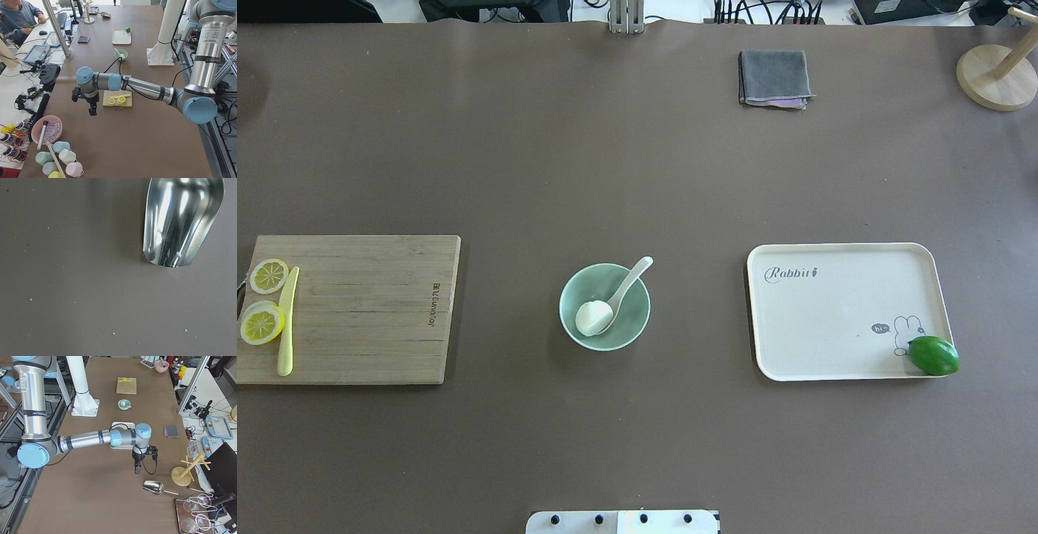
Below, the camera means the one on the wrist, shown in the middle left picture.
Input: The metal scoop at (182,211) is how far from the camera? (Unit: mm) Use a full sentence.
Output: From the viewpoint of this photo, the metal scoop at (182,211) is 326 mm away.
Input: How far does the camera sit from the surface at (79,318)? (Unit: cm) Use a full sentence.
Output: From the lens, the surface at (79,318) is about 34.2 cm away.
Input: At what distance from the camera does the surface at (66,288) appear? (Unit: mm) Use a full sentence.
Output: The z-distance from the camera to the surface at (66,288) is 339 mm.
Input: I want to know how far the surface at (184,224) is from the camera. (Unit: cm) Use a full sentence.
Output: The surface at (184,224) has a depth from the camera of 33.0 cm.
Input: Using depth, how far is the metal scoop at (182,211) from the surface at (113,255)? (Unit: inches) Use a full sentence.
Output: The distance separating the metal scoop at (182,211) and the surface at (113,255) is roughly 4.4 in.
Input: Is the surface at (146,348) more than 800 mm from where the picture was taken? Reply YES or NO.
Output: NO
